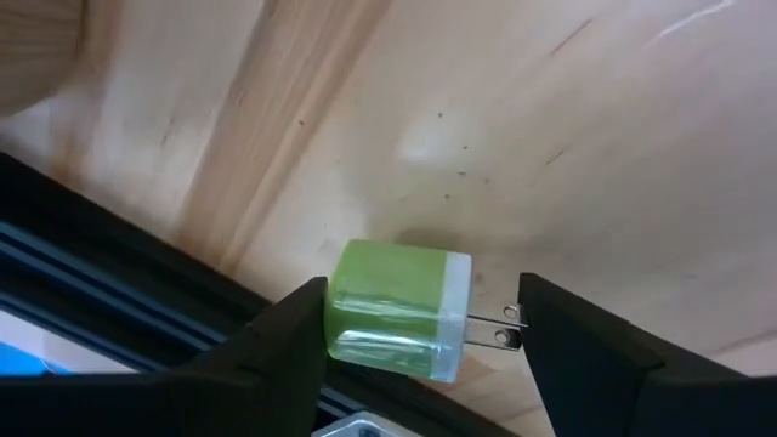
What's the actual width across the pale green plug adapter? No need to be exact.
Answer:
3 cm.
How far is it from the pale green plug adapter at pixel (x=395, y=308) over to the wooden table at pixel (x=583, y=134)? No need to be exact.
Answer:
6 cm.
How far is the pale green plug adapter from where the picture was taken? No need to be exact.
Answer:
9 cm.
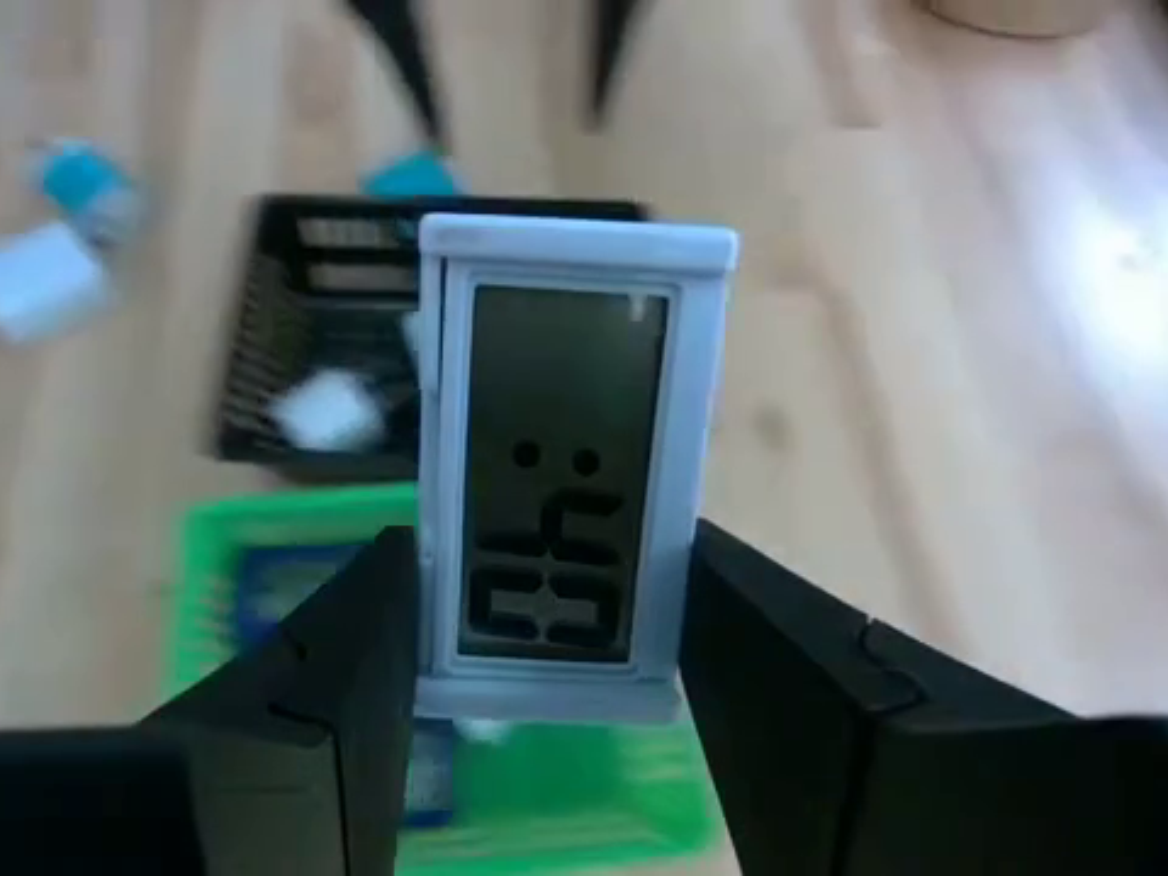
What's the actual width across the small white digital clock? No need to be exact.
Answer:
3 cm.
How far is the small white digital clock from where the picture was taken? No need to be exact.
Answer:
9 cm.
